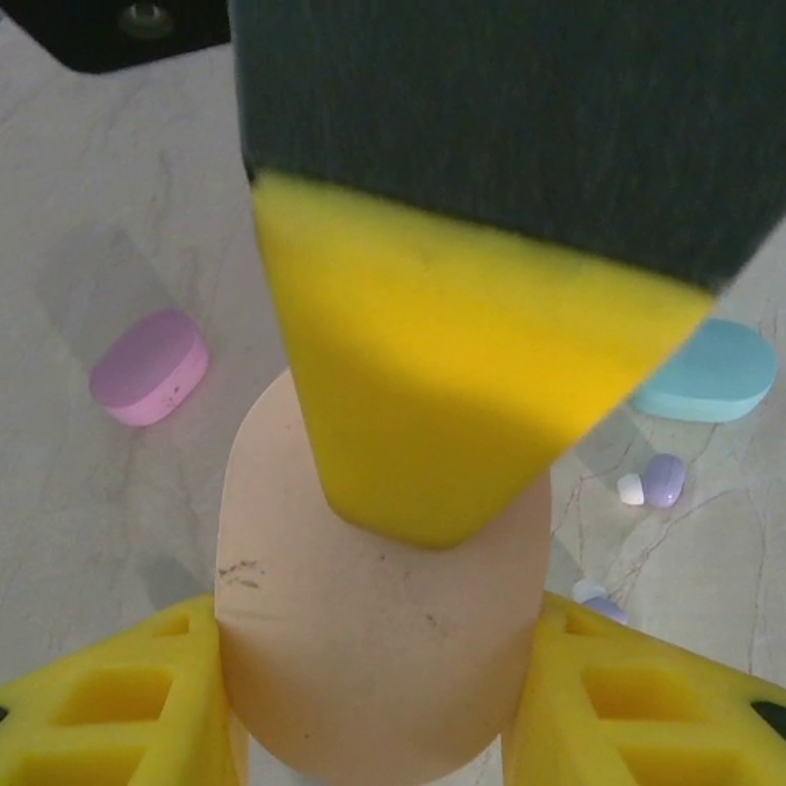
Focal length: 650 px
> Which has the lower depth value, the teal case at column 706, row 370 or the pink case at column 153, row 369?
teal case
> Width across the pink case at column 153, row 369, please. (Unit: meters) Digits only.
0.058
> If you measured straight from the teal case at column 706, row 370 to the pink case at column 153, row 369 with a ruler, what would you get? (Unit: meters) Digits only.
0.240
